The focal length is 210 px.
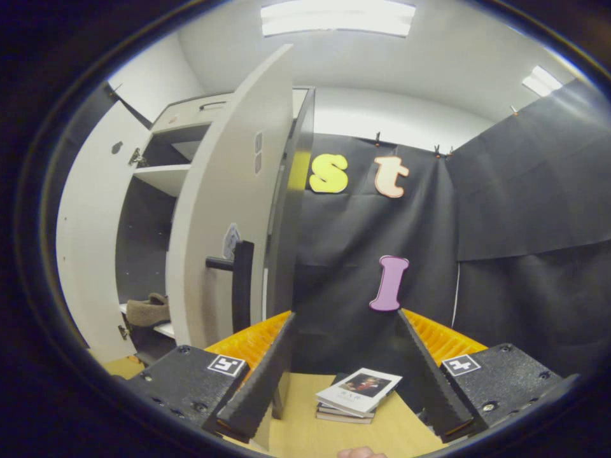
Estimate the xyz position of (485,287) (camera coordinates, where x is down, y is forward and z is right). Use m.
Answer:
(0.277, 0.553, 0.720)

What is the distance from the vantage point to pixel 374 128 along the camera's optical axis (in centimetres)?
114.0

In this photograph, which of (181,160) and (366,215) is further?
(366,215)

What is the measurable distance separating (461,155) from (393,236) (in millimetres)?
647

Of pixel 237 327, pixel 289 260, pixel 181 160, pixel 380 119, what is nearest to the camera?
pixel 237 327

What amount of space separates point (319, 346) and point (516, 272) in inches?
35.76

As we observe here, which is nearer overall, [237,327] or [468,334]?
[237,327]

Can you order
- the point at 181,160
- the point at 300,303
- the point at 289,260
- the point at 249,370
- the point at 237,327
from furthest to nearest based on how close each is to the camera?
the point at 300,303 → the point at 181,160 → the point at 289,260 → the point at 237,327 → the point at 249,370

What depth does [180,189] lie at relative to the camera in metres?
0.60

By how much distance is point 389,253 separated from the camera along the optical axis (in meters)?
0.83

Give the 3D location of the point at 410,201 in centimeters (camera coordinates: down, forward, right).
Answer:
(-15.4, 88.5, 50.0)

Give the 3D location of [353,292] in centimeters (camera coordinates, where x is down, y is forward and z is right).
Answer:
(30.8, 81.6, 19.8)

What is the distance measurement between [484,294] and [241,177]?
0.94 meters

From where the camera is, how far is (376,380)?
49.1 centimetres

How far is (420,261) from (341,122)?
3.583ft

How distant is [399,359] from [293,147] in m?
1.07

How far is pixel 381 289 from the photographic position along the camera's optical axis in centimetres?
80.0

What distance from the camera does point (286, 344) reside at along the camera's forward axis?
0.374 ft

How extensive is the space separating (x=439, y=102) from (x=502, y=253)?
5.728ft

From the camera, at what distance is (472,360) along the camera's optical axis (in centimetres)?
4.7

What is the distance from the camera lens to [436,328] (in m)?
0.09

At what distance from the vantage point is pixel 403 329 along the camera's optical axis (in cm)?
10.9

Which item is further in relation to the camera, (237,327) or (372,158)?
(372,158)
